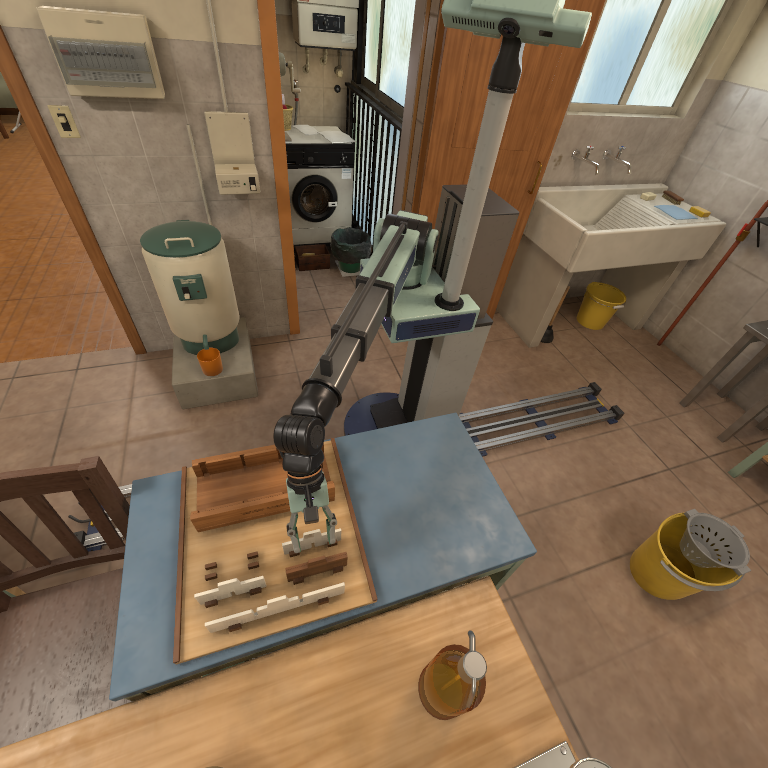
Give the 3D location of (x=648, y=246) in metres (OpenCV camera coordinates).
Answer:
(1.569, -0.816, 2.336)

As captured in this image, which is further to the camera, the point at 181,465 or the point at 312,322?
the point at 312,322

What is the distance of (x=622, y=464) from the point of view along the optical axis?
2134 mm

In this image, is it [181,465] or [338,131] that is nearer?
[181,465]

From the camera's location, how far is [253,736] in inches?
27.29

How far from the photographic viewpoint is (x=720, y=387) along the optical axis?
2.635 meters

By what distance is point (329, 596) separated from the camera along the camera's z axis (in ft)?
2.644

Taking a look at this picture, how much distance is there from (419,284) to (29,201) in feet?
14.168

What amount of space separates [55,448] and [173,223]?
1215 mm

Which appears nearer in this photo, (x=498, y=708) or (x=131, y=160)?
(x=498, y=708)

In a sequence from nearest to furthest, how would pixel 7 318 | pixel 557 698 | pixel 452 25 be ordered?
1. pixel 452 25
2. pixel 557 698
3. pixel 7 318

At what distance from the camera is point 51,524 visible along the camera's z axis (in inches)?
37.00

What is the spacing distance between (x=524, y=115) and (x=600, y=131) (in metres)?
0.718

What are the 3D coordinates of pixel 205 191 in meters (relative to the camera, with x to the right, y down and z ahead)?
(-0.857, -0.924, 1.890)

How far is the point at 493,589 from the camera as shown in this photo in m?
0.901

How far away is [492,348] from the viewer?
8.958 ft

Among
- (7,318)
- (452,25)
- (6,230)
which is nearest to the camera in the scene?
(452,25)

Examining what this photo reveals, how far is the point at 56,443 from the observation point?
1.909 m

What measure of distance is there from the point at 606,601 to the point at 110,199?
2.784 meters

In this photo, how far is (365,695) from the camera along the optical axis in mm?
747

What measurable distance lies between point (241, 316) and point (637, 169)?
2751 millimetres

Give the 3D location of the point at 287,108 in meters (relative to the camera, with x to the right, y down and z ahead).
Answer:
(-0.709, -2.025, 2.894)

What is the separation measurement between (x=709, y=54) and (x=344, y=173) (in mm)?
2297
